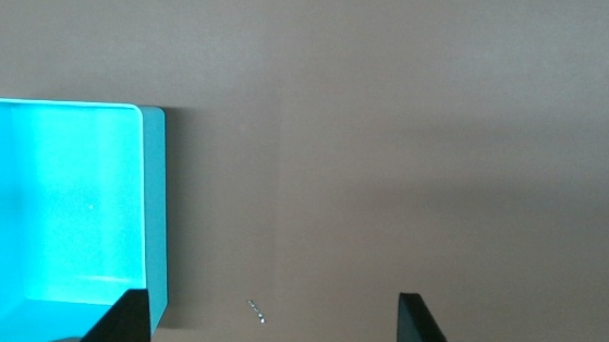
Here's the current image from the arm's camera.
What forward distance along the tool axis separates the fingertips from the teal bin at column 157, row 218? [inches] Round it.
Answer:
16
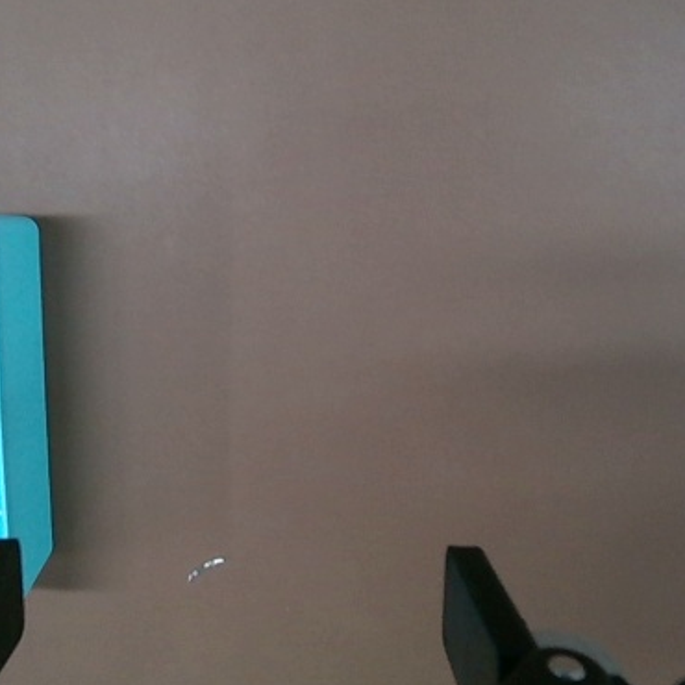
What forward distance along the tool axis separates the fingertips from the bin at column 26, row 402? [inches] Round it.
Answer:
16
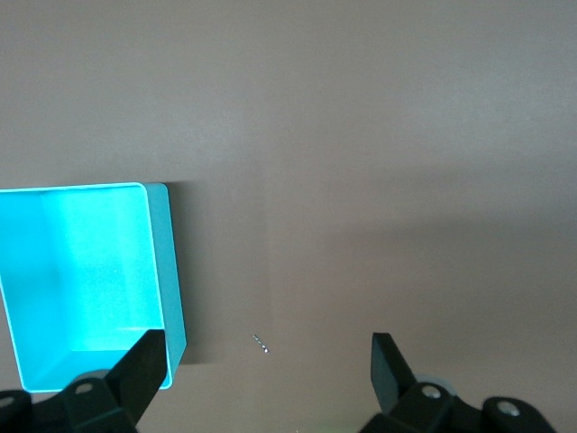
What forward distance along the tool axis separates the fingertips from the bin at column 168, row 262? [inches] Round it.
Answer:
16
